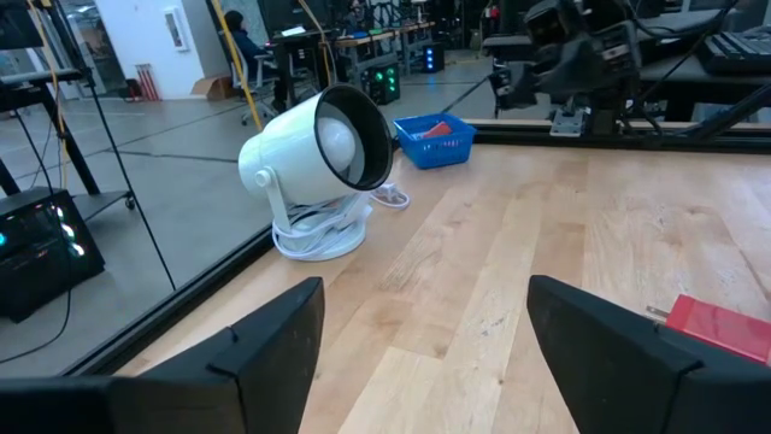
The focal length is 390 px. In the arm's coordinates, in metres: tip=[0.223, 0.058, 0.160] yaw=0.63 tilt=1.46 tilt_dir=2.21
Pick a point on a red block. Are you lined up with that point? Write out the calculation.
Red block: at (711, 323)
Where the gripper would land if lowered vertically: below the image
Error right in the image: about 0.207 m
Error up in the image: about 0.125 m
Image right, in the arm's axes = (cos(yaw), sin(yaw)) = (cos(0.63), sin(0.63)) = (0.808, 0.589)
Image up, in the arm's axes = (-sin(yaw), cos(yaw)) = (-0.589, 0.808)
Move = error right * image right + error up * image up = 0.207 * (0.808, 0.589) + 0.125 * (-0.589, 0.808) = (0.094, 0.223) m
Goal = tip + move = (0.223, 0.058) + (0.094, 0.223) = (0.317, 0.281) m
Length of the move = sqrt(0.094^2 + 0.223^2) = 0.242 m
Lined up (within 0.02 m)? 0.242 >= 0.02, so no
